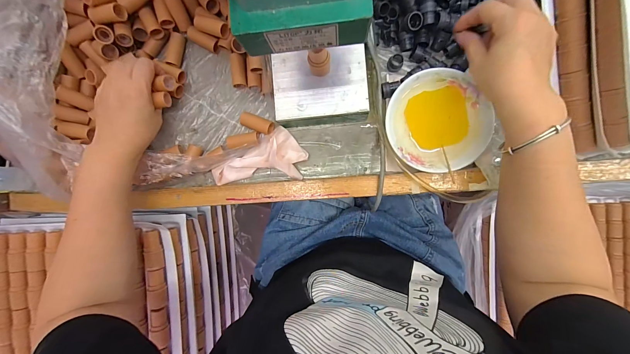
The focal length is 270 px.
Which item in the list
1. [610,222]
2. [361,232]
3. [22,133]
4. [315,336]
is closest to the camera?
[315,336]

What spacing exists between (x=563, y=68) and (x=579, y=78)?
0.02 m

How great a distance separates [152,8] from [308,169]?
12.34 inches

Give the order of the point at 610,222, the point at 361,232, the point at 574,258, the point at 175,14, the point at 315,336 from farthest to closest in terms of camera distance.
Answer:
1. the point at 610,222
2. the point at 361,232
3. the point at 175,14
4. the point at 574,258
5. the point at 315,336

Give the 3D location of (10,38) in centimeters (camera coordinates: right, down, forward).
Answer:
(-35.4, -16.1, 31.3)

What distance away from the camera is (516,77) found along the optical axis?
0.26 meters

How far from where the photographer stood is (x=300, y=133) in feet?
1.31

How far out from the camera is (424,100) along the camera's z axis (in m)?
0.36

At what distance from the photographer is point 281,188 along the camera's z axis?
37.8 cm

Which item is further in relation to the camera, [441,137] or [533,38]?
[441,137]

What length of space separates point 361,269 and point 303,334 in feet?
0.46

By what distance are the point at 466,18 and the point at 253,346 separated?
39.0 centimetres

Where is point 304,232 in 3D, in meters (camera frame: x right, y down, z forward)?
(-0.018, 0.093, 0.455)

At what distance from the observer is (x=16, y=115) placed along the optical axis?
29.7cm

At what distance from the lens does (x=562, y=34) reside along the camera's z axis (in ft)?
1.03

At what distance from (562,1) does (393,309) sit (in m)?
0.39

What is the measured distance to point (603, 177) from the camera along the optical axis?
34.2 centimetres

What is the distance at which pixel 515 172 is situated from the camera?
0.28 meters

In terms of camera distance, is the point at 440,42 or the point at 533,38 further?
the point at 440,42

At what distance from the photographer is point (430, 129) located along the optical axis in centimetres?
36.3

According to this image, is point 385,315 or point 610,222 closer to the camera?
point 385,315

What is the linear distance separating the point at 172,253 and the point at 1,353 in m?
0.30

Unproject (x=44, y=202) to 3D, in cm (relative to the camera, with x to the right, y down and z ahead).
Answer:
(-44.3, 4.2, 44.0)
